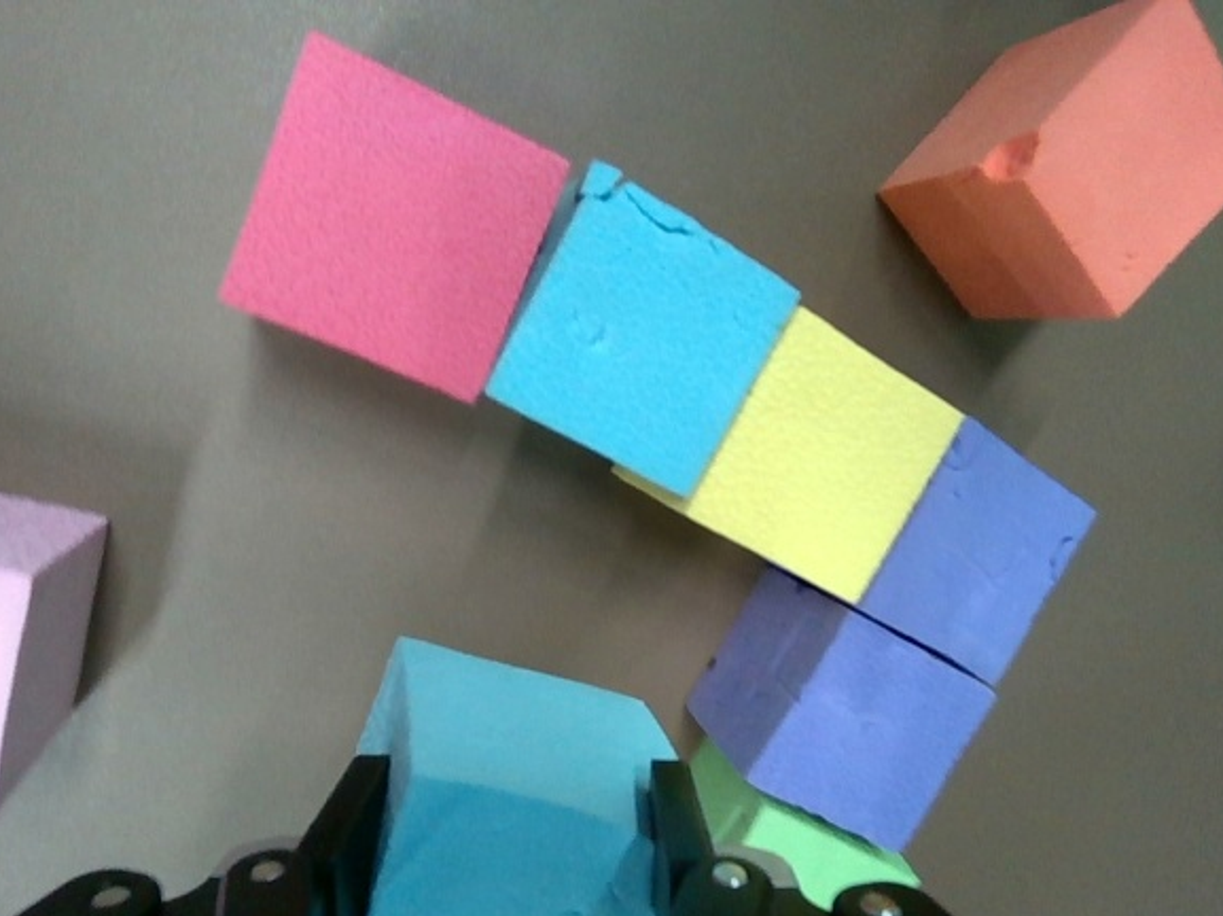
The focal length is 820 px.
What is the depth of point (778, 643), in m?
0.257
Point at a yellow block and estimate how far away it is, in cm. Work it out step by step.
Pixel: (829, 454)
Opposite edges: (735, 540), (851, 343)
Apparent size = √((851 − 735)² + (540 − 343)²) = 229 px
Physical size ≈ 5.8 cm
Distance from the camera = focal length × physical size ÷ apparent size = 820 × 5.8 ÷ 229 = 20.8 cm
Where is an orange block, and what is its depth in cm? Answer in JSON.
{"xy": [1088, 157], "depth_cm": 21.4}
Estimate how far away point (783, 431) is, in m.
0.208
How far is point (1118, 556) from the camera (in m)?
0.324
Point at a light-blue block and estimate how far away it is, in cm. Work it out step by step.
Pixel: (641, 340)
Opposite edges: (582, 444), (699, 225)
Apparent size = √((699 − 582)² + (444 − 225)²) = 248 px
Physical size ≈ 5.8 cm
Distance from the camera = focal length × physical size ÷ apparent size = 820 × 5.8 ÷ 248 = 19.2 cm
